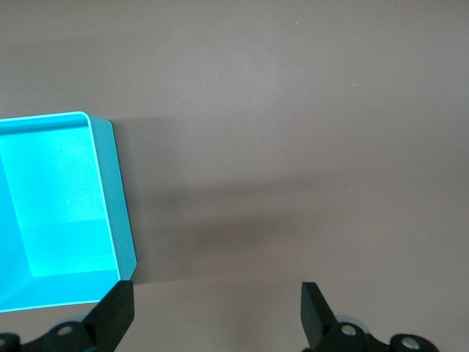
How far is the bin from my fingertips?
about 44.6 cm
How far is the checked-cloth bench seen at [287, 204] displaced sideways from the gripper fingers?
not found
